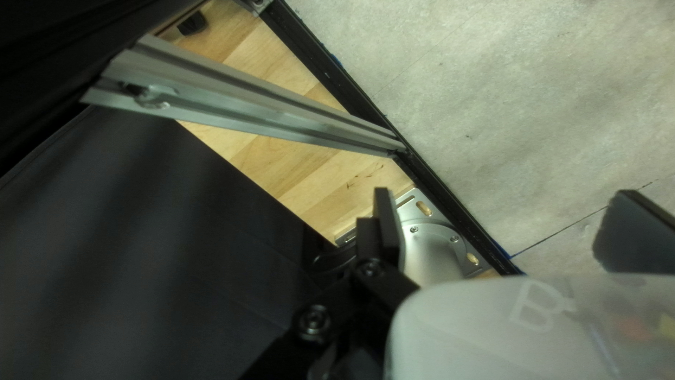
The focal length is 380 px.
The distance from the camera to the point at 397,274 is 10.4 cm.
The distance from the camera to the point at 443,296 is 7.8 cm.
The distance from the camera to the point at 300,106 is 20.8 cm.
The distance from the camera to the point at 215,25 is 32.2 cm.
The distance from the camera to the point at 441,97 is 36.9 cm.
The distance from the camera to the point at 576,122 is 39.1 cm.
